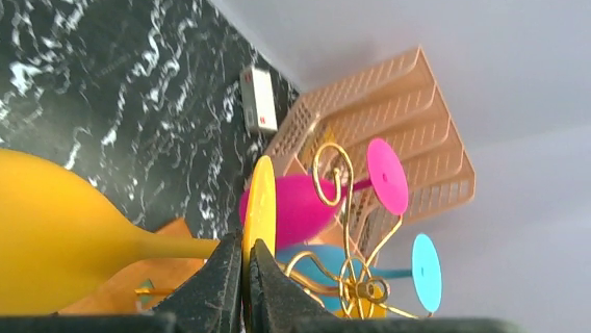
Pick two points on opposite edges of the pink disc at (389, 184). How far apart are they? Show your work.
Actual size ≈ 7.4 cm
Endpoints: (377, 139), (397, 214)
Size in pixels = √((397 - 377)² + (214 - 139)²) = 78 px
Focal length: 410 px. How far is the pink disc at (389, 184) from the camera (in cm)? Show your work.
Distance from the camera = focal length · actual size / size in pixels = 410 · 7.4 / 78 = 38.9 cm
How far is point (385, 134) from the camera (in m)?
0.89
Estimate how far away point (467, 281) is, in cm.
88.0
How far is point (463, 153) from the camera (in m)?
0.84
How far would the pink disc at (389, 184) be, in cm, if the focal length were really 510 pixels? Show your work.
Distance from the camera = focal length · actual size / size in pixels = 510 · 7.4 / 78 = 48.4 cm
